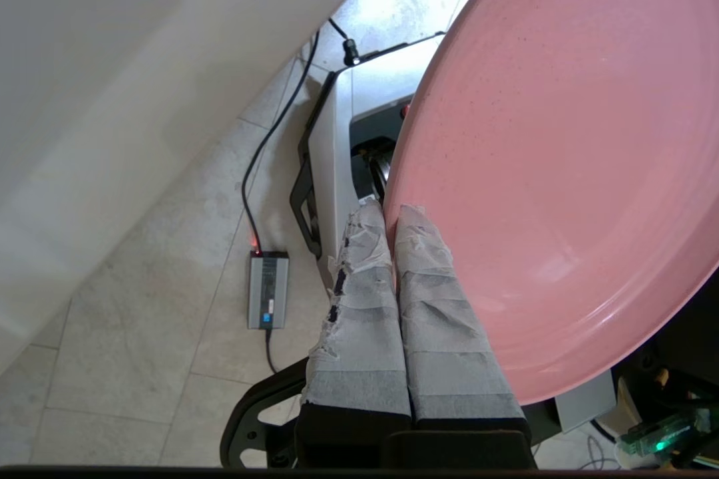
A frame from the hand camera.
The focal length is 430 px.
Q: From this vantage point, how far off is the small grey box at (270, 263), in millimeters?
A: ~1125 mm
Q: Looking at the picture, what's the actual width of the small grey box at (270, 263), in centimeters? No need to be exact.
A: ~10 cm
